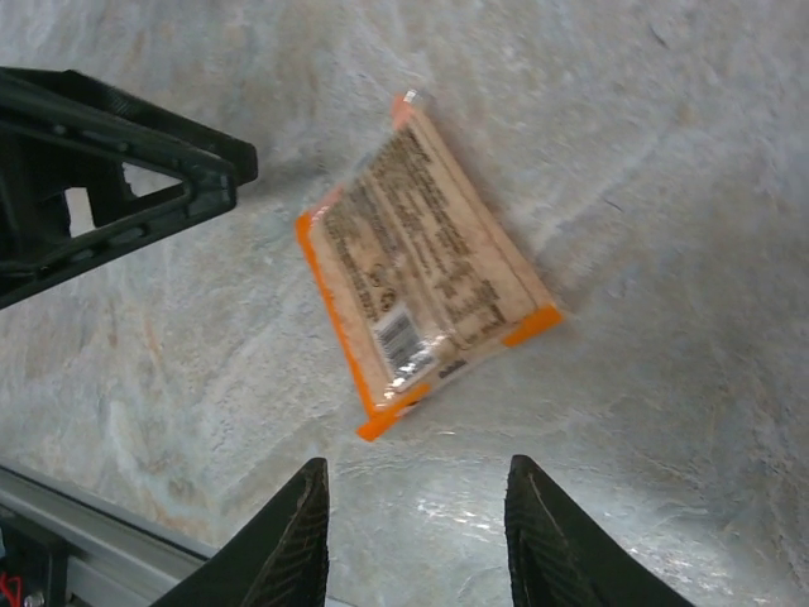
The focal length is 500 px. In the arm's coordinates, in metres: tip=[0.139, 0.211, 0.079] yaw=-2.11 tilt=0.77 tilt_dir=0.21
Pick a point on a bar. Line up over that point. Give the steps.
Bar: at (424, 272)
Where the gripper would land: (544, 431)
Gap right in the picture ≈ -0.033 m
Gap up in the picture ≈ 0.049 m
Picture right, in the arm's axes = (cos(yaw), sin(yaw)) = (cos(-2.11), sin(-2.11)) = (-0.513, -0.858)
Picture up, in the arm's axes = (-sin(yaw), cos(yaw)) = (0.858, -0.513)
Move = gap right × picture right + gap up × picture up = -0.033 × (-0.513, -0.858) + 0.049 × (0.858, -0.513) = (0.059, 0.003) m
Target = tip + move = (0.139, 0.211) + (0.059, 0.003) = (0.198, 0.214) m
Distance to move = √(0.059² + 0.003²) = 0.059 m
Lined up to begin with (within 0.02 m)? 0.059 ≥ 0.02, so no
